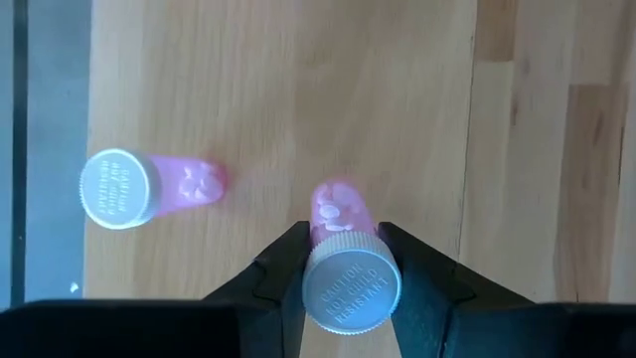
How far does the white cap at (352, 279) lie from the point of view of this shot (mm)? Format: JSON
Answer: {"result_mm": 78}
How far does the pink bottle at (137, 187) lie from the point of view of this shot (mm)? Format: JSON
Answer: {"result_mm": 102}
Measure the width of the pink bottle at (137, 187) from the image. (Unit: mm) Format: JSON
Answer: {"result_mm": 23}
How far is the white cap at (352, 279) away from the pink bottle at (137, 187) (mm)? Format: JSON
Answer: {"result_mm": 73}
